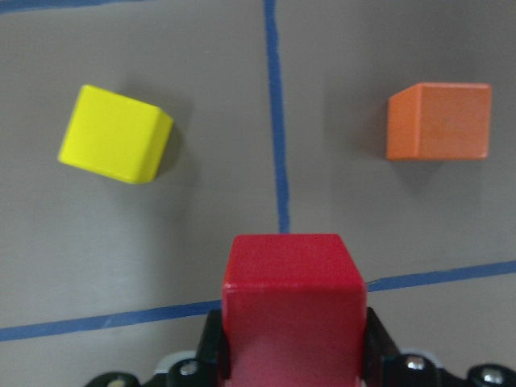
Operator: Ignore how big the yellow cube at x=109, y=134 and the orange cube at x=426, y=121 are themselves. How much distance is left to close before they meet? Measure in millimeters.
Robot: 148
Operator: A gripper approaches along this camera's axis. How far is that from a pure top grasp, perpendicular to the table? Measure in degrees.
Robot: 6
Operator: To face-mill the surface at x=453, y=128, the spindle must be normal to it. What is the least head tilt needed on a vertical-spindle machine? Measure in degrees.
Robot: 3
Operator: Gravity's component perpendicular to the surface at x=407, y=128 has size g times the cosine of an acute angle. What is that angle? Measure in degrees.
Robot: 88
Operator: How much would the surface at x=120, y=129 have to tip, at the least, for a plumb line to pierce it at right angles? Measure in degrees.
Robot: 2
